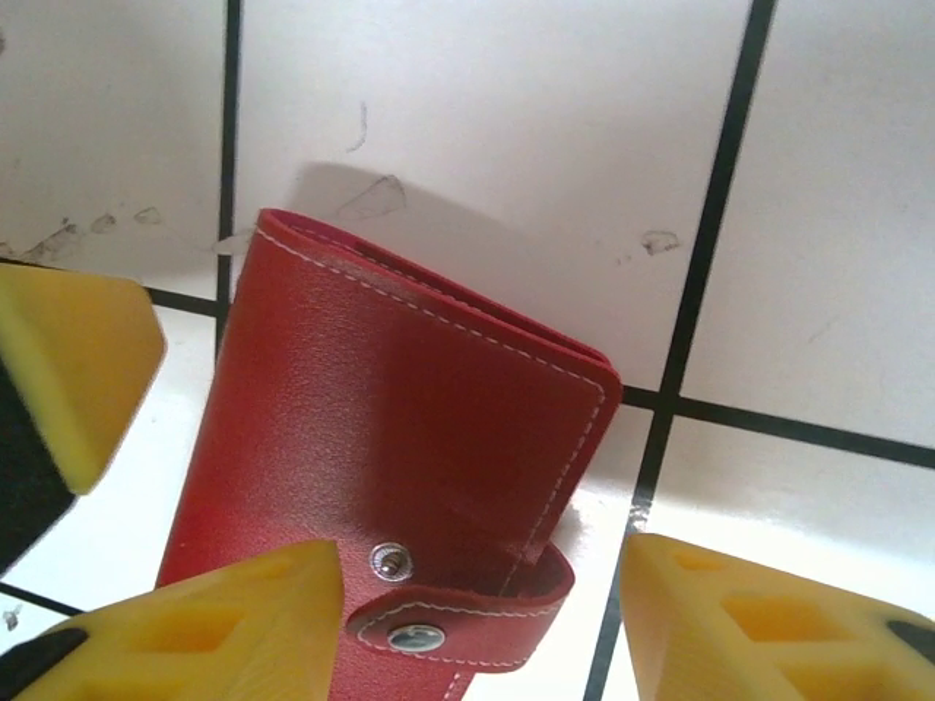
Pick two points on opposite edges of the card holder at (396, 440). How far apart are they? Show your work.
Real size ≈ 7.3 cm
Edges: (201, 426), (557, 523)
Size in the image = √((557 − 201)² + (523 − 426)²) = 369 px
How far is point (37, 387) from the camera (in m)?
0.08
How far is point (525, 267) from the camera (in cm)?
11.4
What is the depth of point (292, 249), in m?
0.10
